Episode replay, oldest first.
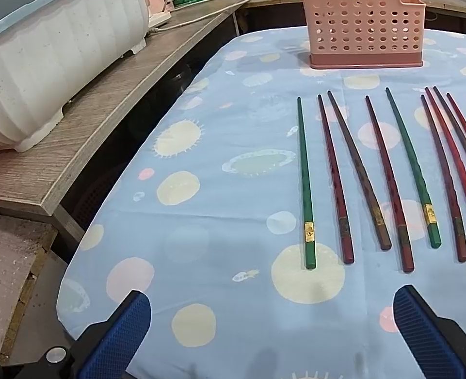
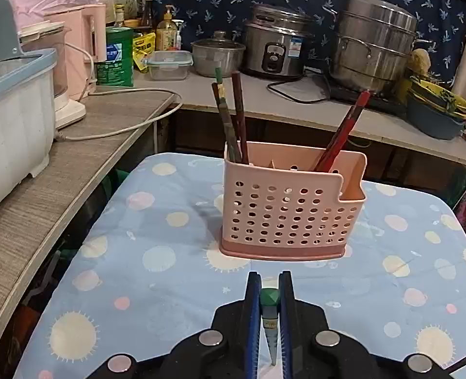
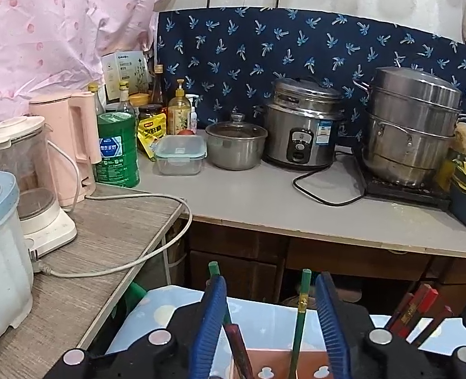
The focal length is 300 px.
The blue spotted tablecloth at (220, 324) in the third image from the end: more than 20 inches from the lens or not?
No.

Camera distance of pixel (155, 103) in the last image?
Approximately 40.2 inches.

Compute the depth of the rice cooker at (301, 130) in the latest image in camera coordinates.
The camera is 33.1 inches from the rice cooker at (301, 130) in the latest image.

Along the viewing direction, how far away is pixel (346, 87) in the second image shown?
Estimated at 35.7 inches.

